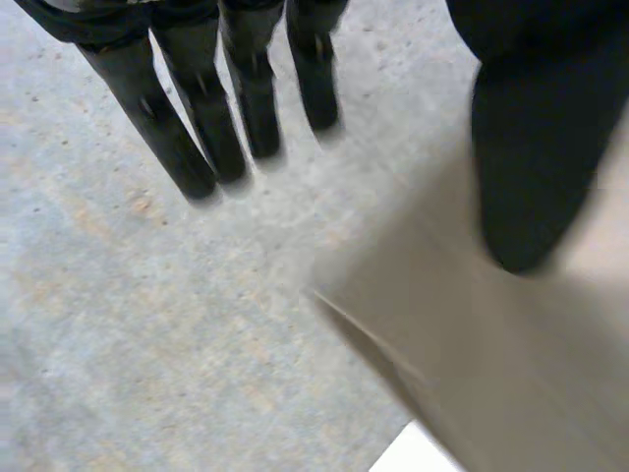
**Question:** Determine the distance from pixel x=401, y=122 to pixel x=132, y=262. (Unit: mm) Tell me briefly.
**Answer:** Around 371 millimeters.

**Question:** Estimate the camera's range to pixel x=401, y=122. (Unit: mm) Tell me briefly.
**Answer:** Depth: 500 millimeters.

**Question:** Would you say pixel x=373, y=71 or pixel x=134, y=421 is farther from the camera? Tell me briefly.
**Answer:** Pixel x=373, y=71 is farther.

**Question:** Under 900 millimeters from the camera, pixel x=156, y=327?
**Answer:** yes

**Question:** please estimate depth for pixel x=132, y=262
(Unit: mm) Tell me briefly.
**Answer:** Approximately 435 millimeters.

